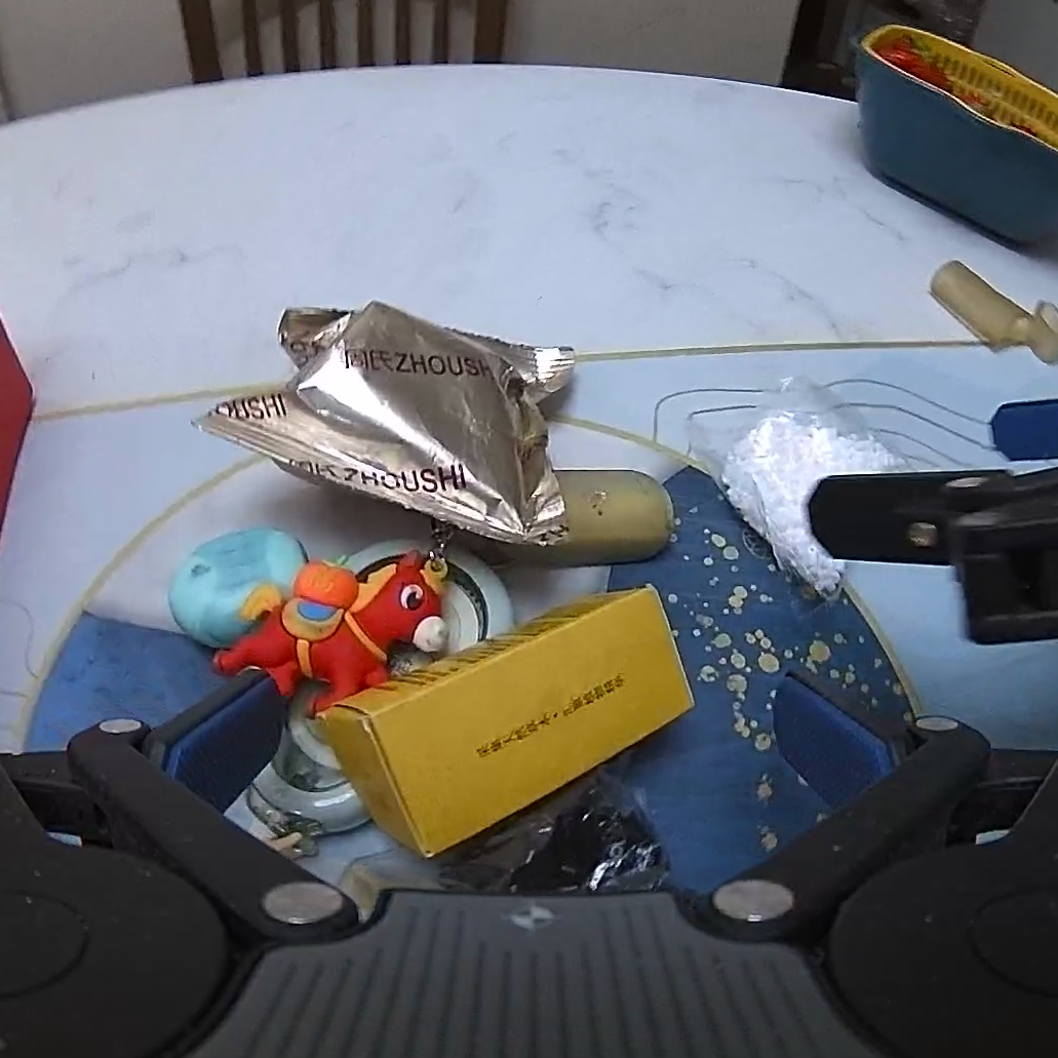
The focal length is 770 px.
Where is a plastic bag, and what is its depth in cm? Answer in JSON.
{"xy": [769, 455], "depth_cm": 22.1}
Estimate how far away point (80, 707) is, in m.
0.175
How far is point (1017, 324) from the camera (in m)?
0.303
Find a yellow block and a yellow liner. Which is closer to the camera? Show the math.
Yellow block: pixel (472, 738), depth ≈ 13.8 cm
Yellow liner: pixel (1013, 99), depth ≈ 40.5 cm
Depths: 13.8 < 40.5
Closer: yellow block
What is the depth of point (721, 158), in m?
0.390
